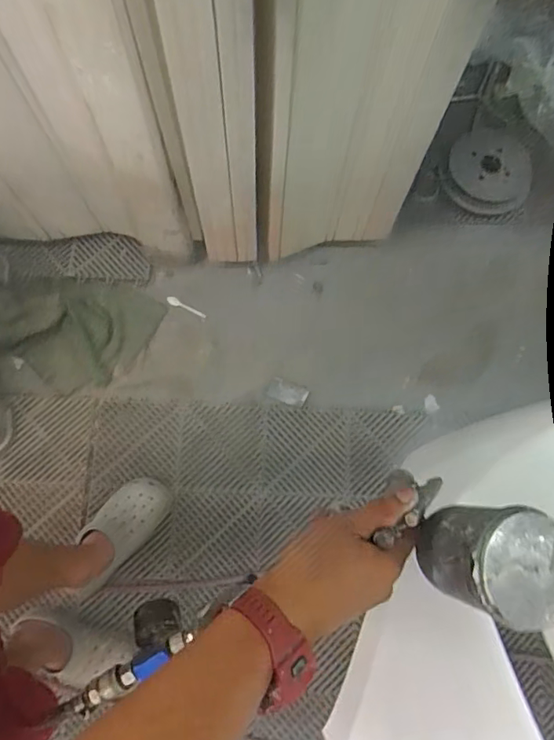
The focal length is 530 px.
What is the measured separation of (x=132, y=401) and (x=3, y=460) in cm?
31.5

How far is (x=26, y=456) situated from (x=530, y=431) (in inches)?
42.11

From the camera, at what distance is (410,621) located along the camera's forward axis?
0.703 meters

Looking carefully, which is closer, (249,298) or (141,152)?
(141,152)

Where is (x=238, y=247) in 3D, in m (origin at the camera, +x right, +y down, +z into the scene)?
(-0.092, -0.296, 1.268)

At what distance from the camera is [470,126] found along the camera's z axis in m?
1.395

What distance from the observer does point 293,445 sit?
1254 millimetres

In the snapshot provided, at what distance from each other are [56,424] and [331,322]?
0.709 meters

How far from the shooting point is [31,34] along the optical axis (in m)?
0.713

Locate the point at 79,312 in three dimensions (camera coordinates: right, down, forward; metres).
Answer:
(-0.496, -0.145, 1.324)

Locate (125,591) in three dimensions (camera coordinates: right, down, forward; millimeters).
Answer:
(-333, 484, 1155)

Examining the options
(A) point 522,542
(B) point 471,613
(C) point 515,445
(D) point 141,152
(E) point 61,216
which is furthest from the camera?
(E) point 61,216

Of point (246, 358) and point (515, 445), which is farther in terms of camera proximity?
point (246, 358)

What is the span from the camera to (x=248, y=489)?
1.216 metres

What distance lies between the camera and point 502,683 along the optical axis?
0.604m

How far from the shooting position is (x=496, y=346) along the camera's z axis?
4.239ft

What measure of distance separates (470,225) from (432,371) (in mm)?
404

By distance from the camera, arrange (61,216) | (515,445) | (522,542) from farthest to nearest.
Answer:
(61,216) → (515,445) → (522,542)

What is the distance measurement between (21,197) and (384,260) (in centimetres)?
86.0

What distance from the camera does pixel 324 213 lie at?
1.189 meters

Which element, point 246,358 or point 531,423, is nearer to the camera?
point 531,423

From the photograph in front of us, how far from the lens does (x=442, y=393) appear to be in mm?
1301

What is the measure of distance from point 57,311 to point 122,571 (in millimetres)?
618
